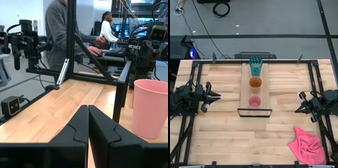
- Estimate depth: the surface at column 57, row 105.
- 524 mm.
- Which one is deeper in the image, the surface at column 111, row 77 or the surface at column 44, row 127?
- The surface at column 111, row 77.
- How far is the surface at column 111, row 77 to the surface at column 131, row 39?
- 242 mm.
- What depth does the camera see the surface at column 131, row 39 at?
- 565 mm.
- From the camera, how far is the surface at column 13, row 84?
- 3004 mm.
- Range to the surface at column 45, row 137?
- 356 mm.
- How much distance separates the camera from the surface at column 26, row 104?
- 496 mm.
